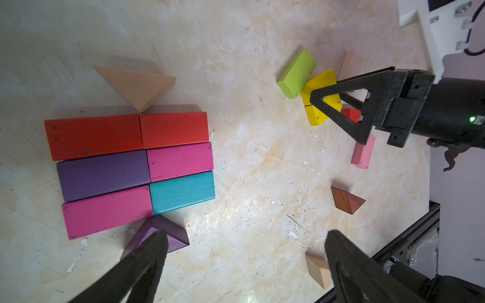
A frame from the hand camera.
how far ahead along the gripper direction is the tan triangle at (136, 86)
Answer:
Close to 7.5 centimetres.
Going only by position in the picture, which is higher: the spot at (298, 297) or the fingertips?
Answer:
The fingertips are higher in the picture.
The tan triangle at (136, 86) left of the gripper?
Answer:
Yes.
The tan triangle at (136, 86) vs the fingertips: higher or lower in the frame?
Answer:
The tan triangle at (136, 86) is higher in the frame.
